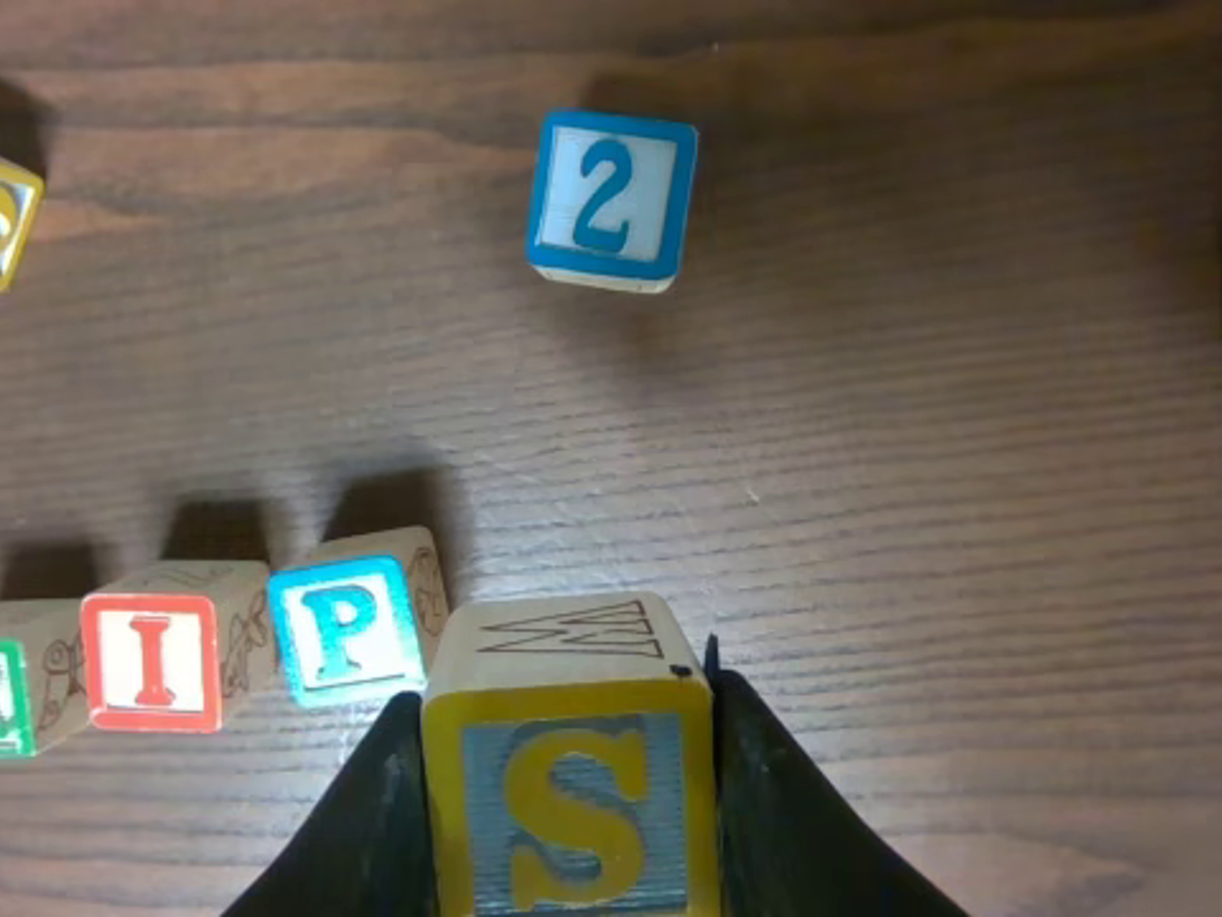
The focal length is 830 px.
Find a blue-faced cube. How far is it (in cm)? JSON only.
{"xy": [614, 161], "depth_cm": 15.5}
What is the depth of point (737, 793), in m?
0.074
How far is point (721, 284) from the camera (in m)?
0.185
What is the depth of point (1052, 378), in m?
0.180
